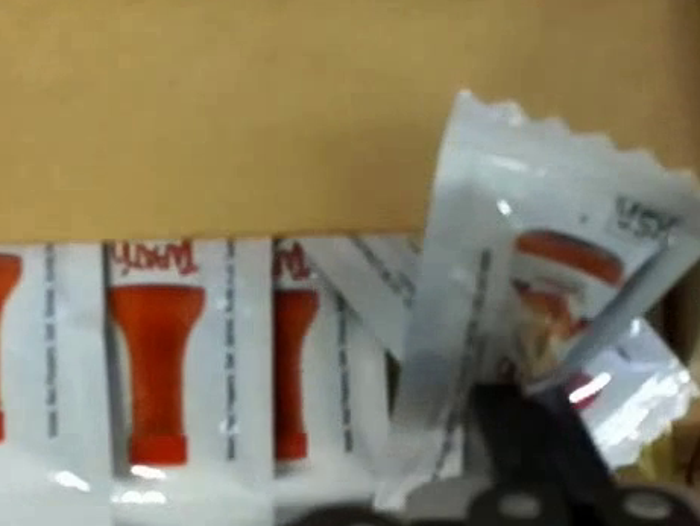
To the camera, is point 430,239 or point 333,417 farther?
point 333,417

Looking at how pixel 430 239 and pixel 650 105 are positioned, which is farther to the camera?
pixel 650 105

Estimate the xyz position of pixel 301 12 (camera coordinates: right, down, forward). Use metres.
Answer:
(-0.008, -0.038, 0.175)

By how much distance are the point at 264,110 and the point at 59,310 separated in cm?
4.3

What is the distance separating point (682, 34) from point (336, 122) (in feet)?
0.185

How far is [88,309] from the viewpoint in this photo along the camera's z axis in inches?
6.45

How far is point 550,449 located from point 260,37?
0.250 ft

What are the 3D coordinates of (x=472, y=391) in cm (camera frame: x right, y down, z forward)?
(1.8, 1.9, 16.5)

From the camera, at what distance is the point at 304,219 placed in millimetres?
163

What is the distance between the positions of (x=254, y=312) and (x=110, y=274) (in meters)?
0.023

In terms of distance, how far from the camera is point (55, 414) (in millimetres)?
159

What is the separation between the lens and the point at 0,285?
162 mm

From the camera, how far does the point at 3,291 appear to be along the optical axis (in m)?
0.161

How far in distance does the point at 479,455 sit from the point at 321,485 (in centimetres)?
3.4

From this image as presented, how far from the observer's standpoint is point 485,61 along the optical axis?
6.86 inches

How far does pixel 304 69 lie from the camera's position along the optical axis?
17.2 cm

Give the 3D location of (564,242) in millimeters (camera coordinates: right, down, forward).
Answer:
(27, -2, 143)

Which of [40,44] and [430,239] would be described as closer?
[430,239]

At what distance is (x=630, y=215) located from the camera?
5.46 inches

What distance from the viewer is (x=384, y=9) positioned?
176mm

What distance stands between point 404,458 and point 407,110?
0.054 meters
